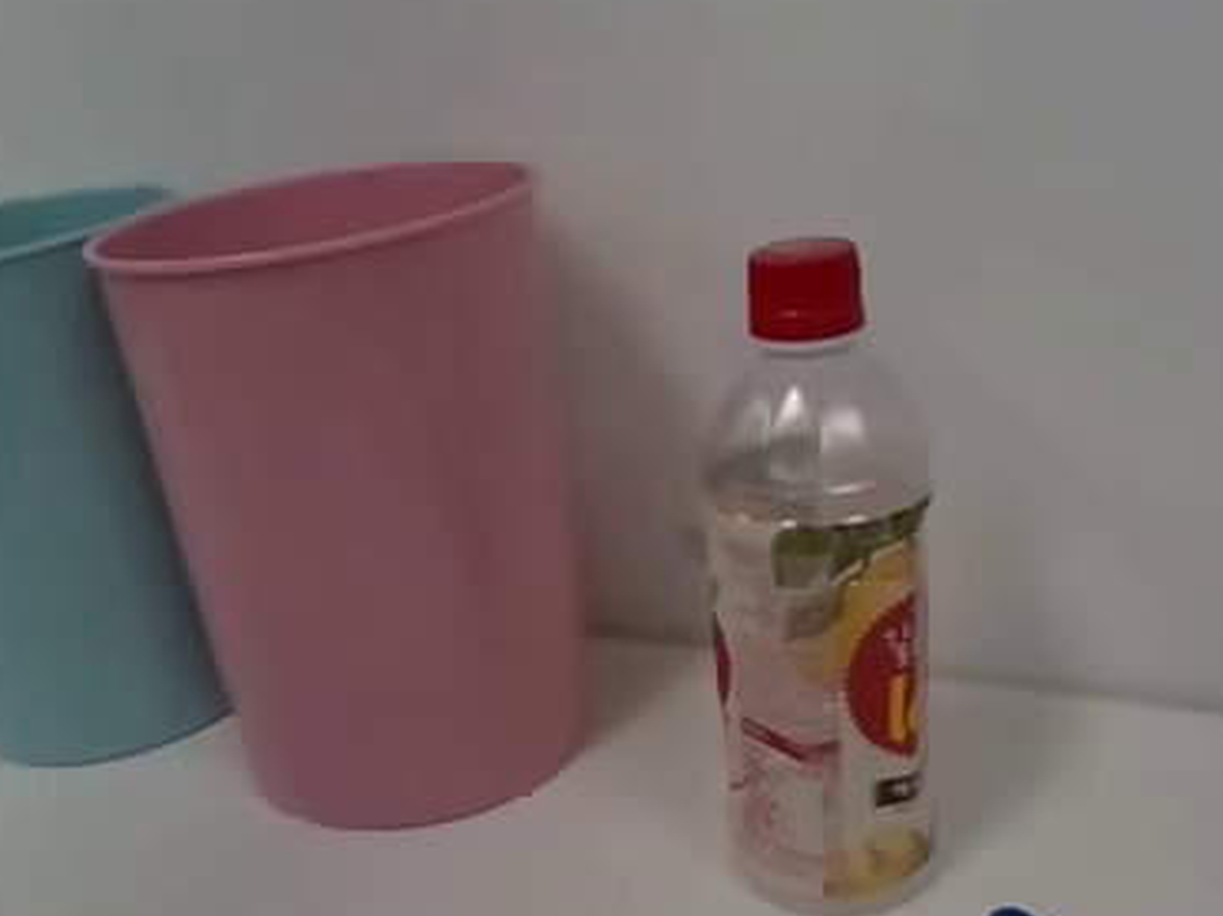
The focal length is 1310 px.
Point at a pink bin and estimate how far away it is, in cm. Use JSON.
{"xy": [358, 448], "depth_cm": 42.7}
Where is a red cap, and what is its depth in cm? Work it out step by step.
Location: (788, 289)
Edge pixels: (751, 294), (860, 284)
Size in pixels = √((860 − 751)² + (294 − 284)²) = 109 px
Physical size ≈ 2.9 cm
Distance from the camera = focal length × physical size / size in pixels = 1310 × 2.9 / 109 = 34.9 cm
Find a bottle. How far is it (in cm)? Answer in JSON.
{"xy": [818, 487], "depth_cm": 35.8}
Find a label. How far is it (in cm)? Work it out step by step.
Location: (818, 663)
Edge pixels: (722, 706), (923, 702)
Size in pixels = √((923 − 722)² + (706 − 702)²) = 201 px
Physical size ≈ 6.1 cm
Distance from the camera = focal length × physical size / size in pixels = 1310 × 6.1 / 201 = 39.8 cm
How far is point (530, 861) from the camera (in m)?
0.467
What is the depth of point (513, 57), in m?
0.510
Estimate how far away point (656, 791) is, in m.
0.494
